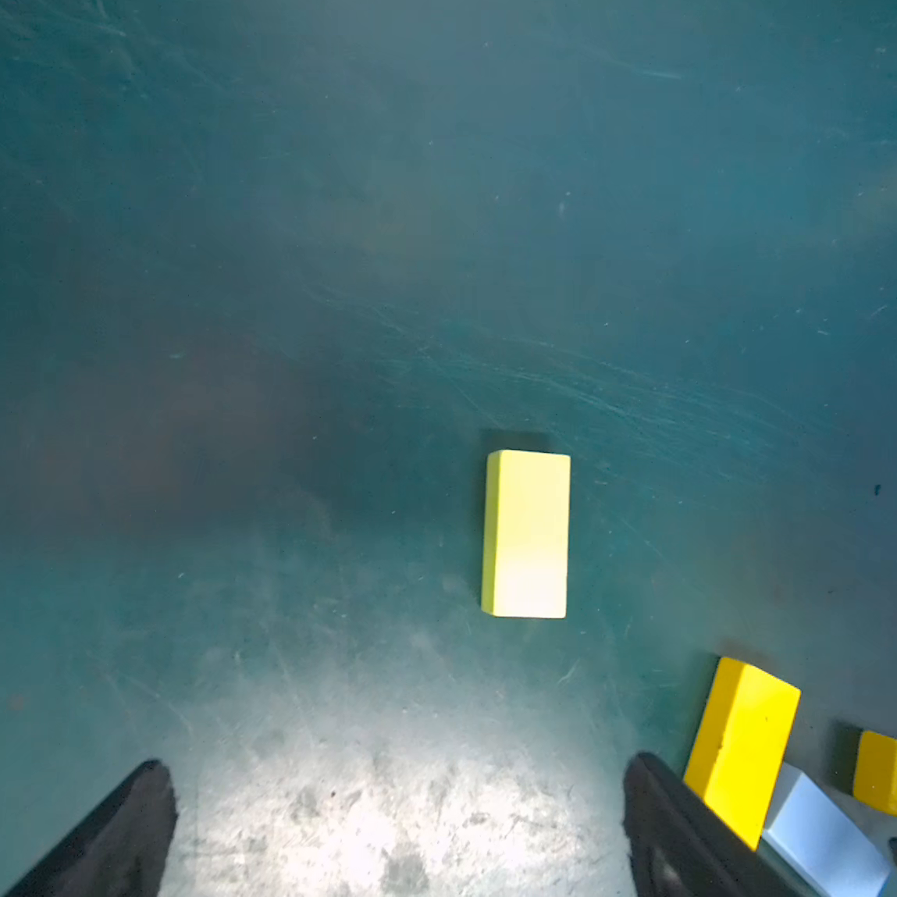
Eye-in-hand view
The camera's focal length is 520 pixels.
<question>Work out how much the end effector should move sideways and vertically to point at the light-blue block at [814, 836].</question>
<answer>17.7 cm right / 14.6 cm down.</answer>
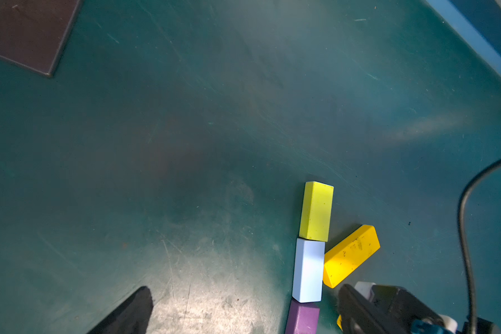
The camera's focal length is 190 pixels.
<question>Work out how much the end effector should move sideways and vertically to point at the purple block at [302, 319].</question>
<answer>5.9 cm right / 11.9 cm down.</answer>
